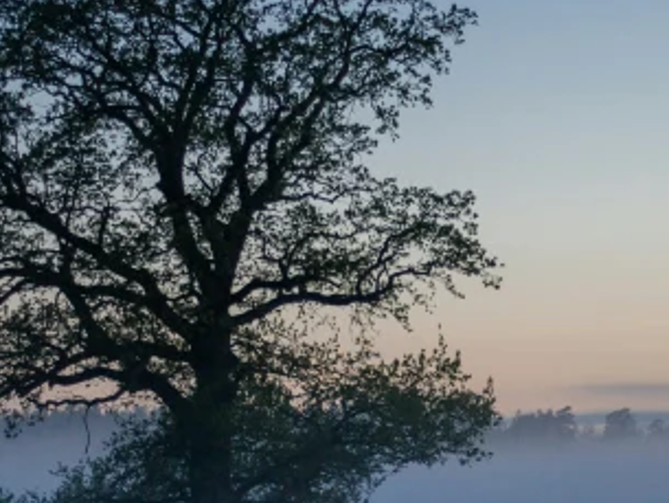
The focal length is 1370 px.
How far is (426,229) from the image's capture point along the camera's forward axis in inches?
1210

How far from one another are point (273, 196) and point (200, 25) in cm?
406

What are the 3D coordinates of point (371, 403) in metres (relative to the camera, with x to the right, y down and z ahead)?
(0.87, 3.51, 31.69)

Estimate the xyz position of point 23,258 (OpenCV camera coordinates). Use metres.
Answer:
(-6.79, 0.16, 30.29)

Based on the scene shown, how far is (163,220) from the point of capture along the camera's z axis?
99.3 feet

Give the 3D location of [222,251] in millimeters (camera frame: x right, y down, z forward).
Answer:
(-2438, 9, 30166)

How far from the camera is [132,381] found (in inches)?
1230

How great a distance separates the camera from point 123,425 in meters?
33.1

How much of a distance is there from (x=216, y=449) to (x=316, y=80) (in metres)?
8.65

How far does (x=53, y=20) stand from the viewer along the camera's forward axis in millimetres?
29880

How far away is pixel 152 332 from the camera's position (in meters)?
31.1

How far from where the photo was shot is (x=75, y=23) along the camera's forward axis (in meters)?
30.1

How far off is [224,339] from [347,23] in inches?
302

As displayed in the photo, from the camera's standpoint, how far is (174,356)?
3118 centimetres

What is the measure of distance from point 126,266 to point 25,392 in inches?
145

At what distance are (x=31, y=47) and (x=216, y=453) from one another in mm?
9840

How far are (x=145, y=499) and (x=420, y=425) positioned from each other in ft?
23.8

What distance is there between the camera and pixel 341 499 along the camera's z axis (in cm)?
3350
